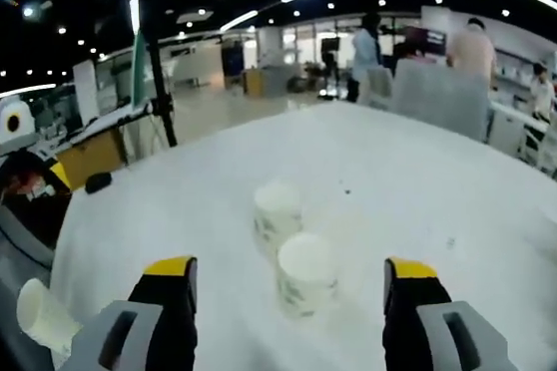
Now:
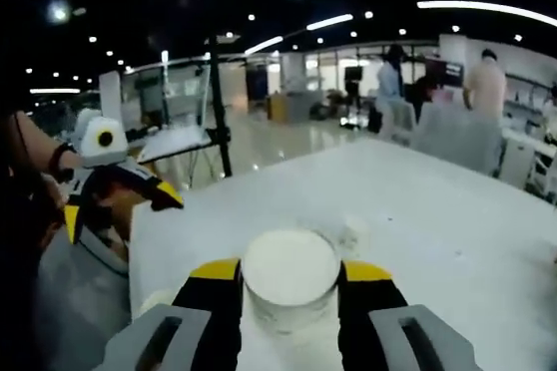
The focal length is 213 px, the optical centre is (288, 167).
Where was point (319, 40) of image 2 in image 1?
[296, 13]
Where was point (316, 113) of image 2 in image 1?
[294, 85]
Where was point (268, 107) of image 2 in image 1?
[244, 82]
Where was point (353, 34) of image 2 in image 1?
[331, 6]
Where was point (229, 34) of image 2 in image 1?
[201, 11]
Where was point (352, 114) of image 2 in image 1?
[331, 86]
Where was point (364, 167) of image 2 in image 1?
[326, 128]
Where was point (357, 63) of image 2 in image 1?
[336, 35]
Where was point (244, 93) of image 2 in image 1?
[220, 70]
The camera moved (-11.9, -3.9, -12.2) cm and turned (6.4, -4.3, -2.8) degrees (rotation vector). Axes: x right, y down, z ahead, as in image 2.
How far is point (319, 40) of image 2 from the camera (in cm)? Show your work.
In image 1: (296, 13)
Lens distortion: too large to triangulate
Depth ≈ 489.3 cm
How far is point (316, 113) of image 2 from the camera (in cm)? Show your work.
In image 1: (294, 85)
Lens distortion: small
Corrected for the turn = (294, 85) rotated by (-6.4, 4.3, 2.8) degrees = (313, 112)
Shift in x = 313 - 316 = -3 px, too small to triangulate
Depth ≈ 516.6 cm
